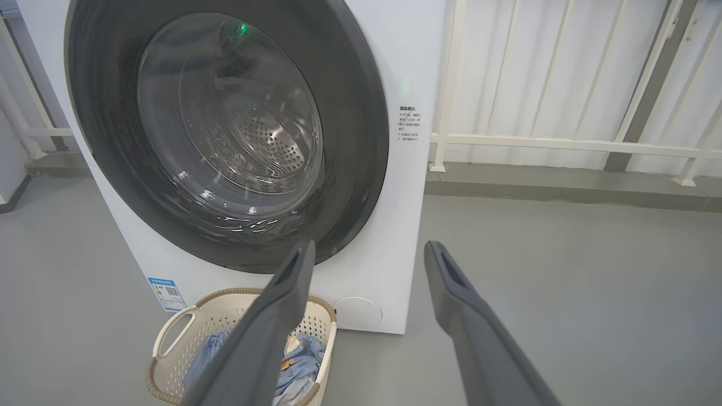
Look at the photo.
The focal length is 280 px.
(1) Say the depth of pixel [338, 105]. Use millimetres. Number only.
Solution: 340
(2) What depth does the camera see pixel [199, 62] at (millimetres)? Number only.
Solution: 396
(3) Using depth, how far is pixel [121, 117] from pixel [338, 105] (millimetres)? Number only.
Solution: 340
